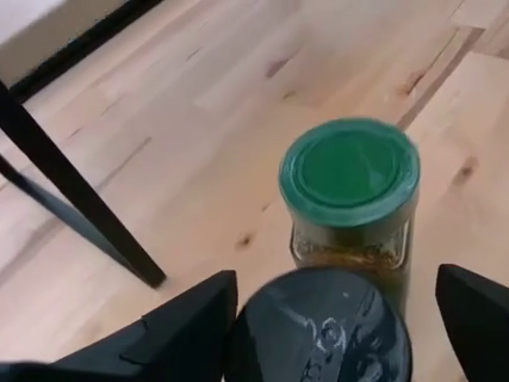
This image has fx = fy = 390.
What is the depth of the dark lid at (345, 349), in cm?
8.9
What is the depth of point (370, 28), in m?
0.341
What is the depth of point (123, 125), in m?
0.335
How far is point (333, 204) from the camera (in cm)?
11.4
